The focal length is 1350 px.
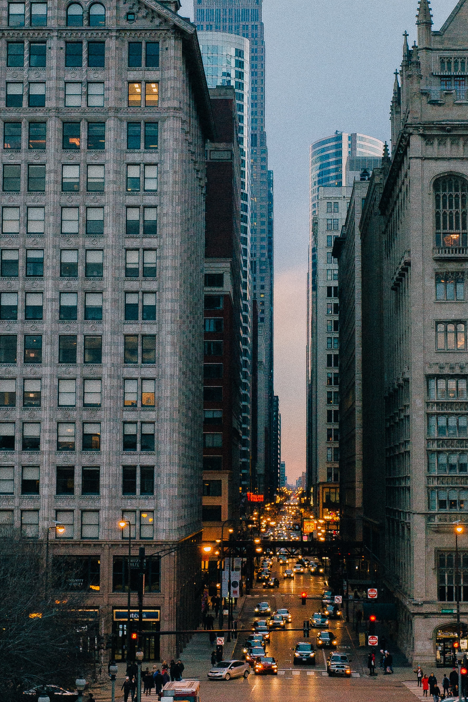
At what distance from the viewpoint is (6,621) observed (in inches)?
2042

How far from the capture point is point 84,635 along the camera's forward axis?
67.7 meters

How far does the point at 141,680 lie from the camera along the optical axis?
3072 inches

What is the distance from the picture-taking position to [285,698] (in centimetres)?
7572

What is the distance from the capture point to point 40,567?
77249 mm

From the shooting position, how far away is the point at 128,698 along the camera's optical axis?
7511 cm

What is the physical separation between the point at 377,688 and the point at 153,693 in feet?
42.9

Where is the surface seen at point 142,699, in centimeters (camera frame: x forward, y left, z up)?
(7400, 491, -1879)

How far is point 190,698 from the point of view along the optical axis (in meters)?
64.4

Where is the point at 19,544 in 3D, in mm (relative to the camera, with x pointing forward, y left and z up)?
(77437, 12112, -10925)

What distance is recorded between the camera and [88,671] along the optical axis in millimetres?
64456

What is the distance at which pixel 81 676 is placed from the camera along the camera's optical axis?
54.8m

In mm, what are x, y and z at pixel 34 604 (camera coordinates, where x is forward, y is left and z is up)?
(59113, 8557, -10922)
